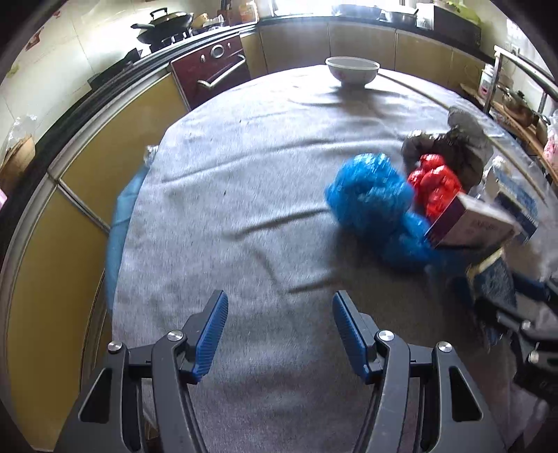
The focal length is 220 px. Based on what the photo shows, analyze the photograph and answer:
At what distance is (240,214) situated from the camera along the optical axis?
21.6cm

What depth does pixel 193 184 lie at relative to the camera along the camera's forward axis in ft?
0.831

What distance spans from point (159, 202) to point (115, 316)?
0.152m

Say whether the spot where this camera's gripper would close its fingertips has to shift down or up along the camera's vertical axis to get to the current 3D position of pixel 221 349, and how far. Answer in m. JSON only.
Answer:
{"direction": "down", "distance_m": 0.054}

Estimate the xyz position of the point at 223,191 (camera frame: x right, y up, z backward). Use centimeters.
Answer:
(-6.4, 5.5, -23.7)

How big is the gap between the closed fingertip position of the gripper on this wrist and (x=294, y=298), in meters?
0.039

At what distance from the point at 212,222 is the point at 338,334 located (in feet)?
0.528

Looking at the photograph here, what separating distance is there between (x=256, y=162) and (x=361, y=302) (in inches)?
7.82

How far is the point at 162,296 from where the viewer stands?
18.1 centimetres

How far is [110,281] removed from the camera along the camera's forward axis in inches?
7.75

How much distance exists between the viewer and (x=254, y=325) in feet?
0.521

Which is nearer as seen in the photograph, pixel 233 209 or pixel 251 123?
pixel 233 209

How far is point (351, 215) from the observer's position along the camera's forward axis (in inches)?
5.74

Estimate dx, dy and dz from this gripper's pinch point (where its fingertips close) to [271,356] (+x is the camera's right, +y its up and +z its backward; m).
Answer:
(-0.005, -0.054, -0.014)

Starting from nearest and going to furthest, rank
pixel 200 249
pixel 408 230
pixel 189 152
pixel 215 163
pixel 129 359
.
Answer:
1. pixel 129 359
2. pixel 408 230
3. pixel 200 249
4. pixel 215 163
5. pixel 189 152

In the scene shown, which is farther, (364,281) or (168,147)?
(168,147)

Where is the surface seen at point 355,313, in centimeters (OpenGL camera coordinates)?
(3.6, -3.5, -9.2)

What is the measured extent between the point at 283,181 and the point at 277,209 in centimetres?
4.0

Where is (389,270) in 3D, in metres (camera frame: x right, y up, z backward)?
(0.094, -0.026, -0.163)

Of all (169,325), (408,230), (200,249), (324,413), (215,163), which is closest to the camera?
(324,413)

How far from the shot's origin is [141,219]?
0.235 m

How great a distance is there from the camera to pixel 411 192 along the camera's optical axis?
13.7cm

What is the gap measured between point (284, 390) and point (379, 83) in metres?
0.574

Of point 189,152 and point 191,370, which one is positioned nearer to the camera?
point 191,370

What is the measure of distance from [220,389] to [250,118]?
37.3 cm

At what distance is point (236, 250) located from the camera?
0.195 metres

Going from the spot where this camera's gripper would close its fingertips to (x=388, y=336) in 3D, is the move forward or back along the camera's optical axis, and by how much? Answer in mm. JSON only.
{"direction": "back", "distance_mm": 58}
